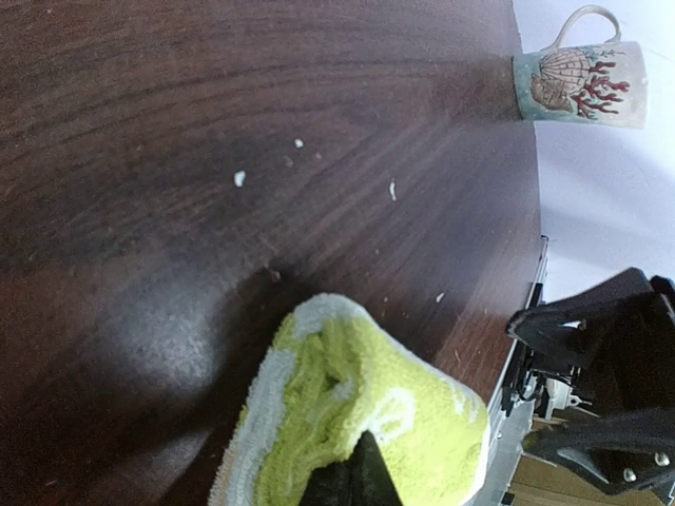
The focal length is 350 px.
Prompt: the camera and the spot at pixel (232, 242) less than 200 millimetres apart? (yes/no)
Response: yes

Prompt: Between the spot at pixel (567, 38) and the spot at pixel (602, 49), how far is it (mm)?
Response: 123

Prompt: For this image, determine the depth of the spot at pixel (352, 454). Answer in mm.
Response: 72

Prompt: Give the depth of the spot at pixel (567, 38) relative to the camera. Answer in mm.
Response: 325

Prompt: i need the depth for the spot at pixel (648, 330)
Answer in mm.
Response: 131

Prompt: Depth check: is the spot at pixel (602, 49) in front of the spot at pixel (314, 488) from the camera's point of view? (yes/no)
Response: no

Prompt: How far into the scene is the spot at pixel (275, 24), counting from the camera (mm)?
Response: 78

